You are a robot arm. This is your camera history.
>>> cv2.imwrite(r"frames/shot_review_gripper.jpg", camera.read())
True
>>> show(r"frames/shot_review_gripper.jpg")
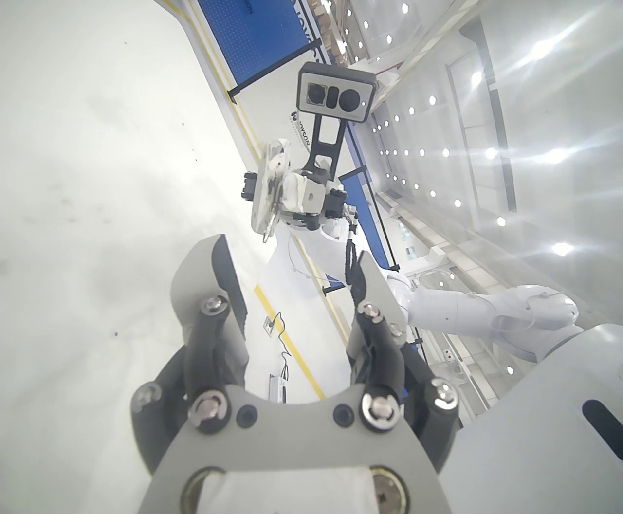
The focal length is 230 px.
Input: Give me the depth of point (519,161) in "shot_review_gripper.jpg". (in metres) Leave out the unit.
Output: 3.68
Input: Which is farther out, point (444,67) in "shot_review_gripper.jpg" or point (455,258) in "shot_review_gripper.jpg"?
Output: point (455,258) in "shot_review_gripper.jpg"
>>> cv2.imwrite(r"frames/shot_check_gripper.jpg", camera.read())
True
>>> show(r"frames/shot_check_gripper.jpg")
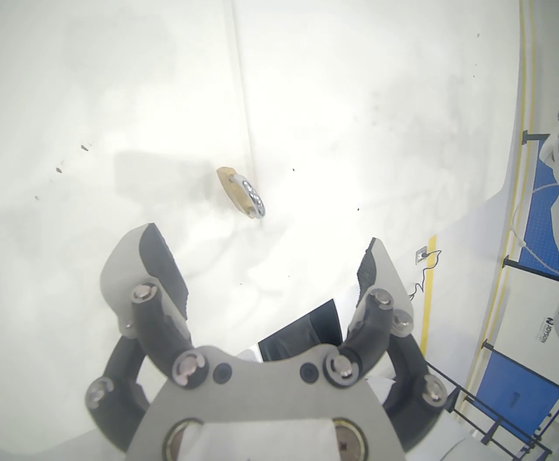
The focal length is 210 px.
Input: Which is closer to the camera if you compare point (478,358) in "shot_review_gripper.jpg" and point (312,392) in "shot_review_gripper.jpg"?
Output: point (312,392) in "shot_review_gripper.jpg"
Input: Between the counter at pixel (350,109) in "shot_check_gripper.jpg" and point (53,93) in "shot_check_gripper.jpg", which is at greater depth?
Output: counter at pixel (350,109) in "shot_check_gripper.jpg"
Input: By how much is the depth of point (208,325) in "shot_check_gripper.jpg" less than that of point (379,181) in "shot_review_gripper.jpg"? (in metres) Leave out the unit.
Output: 7.66
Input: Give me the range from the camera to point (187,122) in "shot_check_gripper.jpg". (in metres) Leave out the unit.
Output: 0.16
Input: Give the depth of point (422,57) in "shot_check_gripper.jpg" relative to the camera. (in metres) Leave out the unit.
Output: 0.25
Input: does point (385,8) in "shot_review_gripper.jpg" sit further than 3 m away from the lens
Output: Yes
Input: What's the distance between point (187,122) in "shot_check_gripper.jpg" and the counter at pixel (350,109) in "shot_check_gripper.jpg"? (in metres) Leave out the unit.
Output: 0.17
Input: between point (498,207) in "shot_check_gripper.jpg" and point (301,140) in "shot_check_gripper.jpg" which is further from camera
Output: point (498,207) in "shot_check_gripper.jpg"
